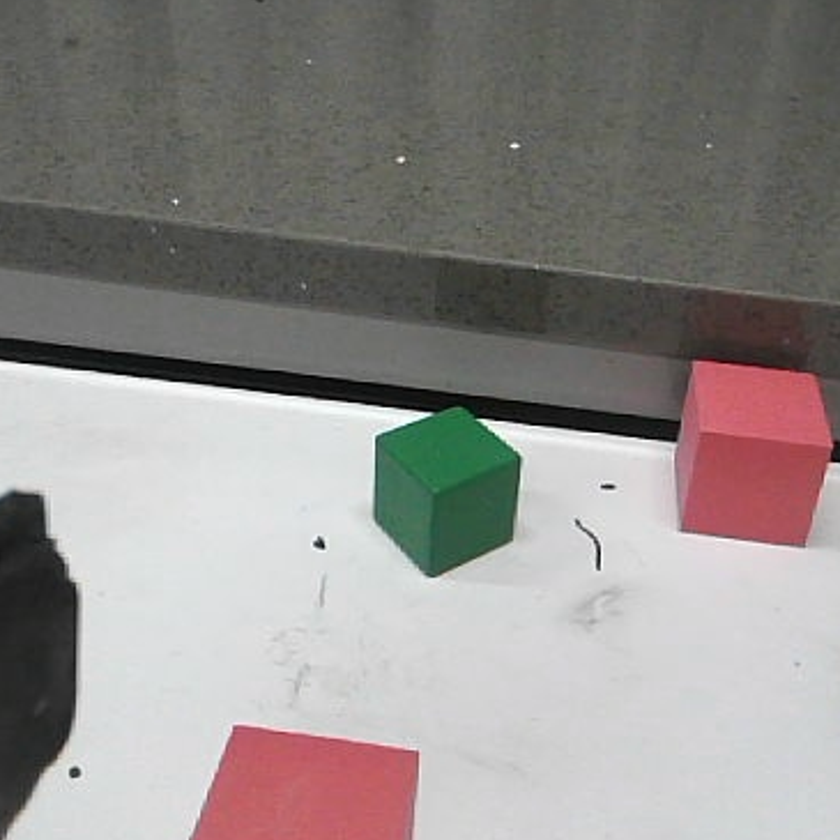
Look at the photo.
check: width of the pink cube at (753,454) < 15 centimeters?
Yes
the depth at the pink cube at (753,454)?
51.1 centimeters
